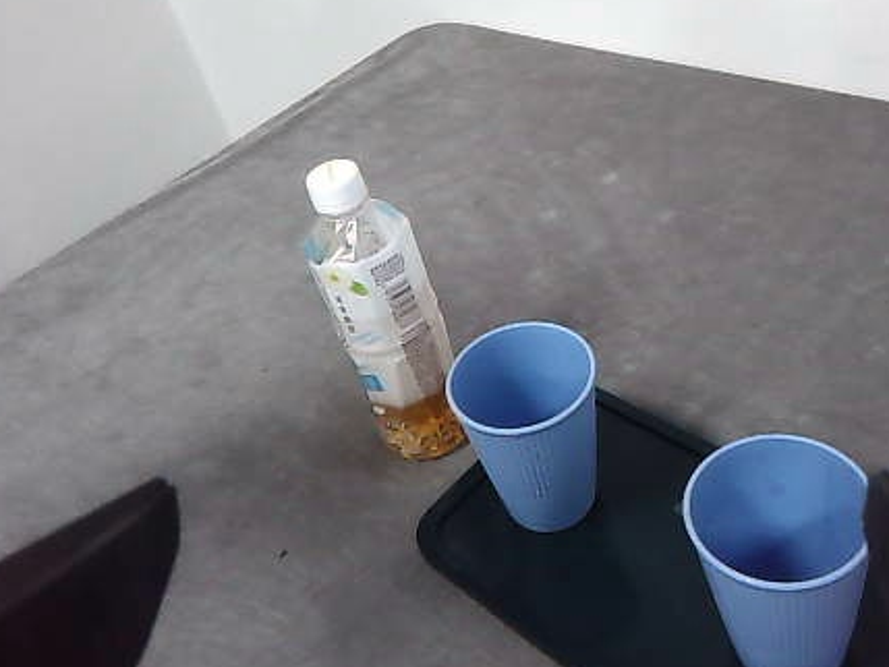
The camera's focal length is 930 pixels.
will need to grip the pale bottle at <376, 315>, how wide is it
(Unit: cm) about 6.2 cm
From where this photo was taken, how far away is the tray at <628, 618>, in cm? about 50.1 cm
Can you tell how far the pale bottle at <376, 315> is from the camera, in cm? about 53.7 cm
